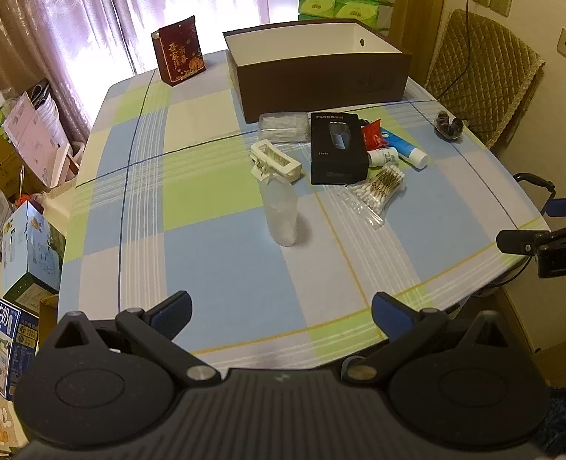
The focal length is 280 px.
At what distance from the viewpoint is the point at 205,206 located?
0.383 meters

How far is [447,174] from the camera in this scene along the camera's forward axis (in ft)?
1.322

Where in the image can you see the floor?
[62,203]

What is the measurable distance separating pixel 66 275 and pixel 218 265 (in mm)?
255

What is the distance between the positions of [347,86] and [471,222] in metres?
0.327

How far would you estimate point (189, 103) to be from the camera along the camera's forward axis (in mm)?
535

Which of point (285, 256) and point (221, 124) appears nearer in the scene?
point (285, 256)

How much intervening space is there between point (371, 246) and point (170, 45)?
62.0 cm

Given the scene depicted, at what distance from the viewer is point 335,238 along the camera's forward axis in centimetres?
34.6

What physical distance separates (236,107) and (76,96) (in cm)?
114.4

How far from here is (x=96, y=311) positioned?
11.58 inches

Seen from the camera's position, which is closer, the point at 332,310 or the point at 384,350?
the point at 384,350

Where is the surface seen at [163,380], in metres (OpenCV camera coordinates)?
(-0.029, 0.036, 0.054)

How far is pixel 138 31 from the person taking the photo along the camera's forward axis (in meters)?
0.880

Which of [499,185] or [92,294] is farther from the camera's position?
[499,185]

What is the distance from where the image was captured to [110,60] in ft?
3.150

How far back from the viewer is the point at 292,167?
1.167 ft

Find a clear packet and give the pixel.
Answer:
(283, 124)

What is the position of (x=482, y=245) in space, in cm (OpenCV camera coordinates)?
(29.2, 2.3, 32.7)
